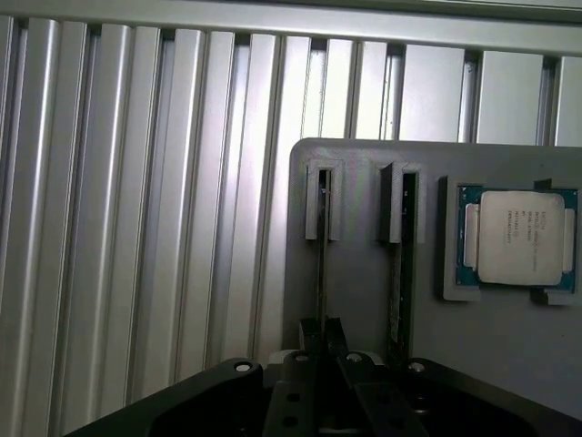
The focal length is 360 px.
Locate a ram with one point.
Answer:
(320,264)

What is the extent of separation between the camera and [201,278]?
0.612 feet

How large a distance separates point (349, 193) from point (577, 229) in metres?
0.10

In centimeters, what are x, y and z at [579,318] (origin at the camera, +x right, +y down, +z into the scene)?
(14.0, 4.6, 17.1)

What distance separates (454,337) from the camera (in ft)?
0.57

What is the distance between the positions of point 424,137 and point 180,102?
0.419 feet

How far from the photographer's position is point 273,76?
18.7 centimetres

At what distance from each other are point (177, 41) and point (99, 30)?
4.5 cm

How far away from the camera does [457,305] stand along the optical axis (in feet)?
0.57

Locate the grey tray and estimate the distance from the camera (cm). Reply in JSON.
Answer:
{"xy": [364, 273], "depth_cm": 17.5}

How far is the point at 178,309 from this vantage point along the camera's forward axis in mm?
187

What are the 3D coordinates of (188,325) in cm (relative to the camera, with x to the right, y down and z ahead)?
(-5.3, 5.4, 18.6)

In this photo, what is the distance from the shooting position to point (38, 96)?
0.19m

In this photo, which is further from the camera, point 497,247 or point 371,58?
point 371,58

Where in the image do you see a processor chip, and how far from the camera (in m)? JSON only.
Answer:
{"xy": [520, 238], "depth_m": 0.159}

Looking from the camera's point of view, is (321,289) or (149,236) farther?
(149,236)

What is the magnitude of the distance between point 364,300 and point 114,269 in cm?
13.0

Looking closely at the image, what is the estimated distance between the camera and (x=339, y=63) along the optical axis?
7.30 inches

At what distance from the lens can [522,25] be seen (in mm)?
182
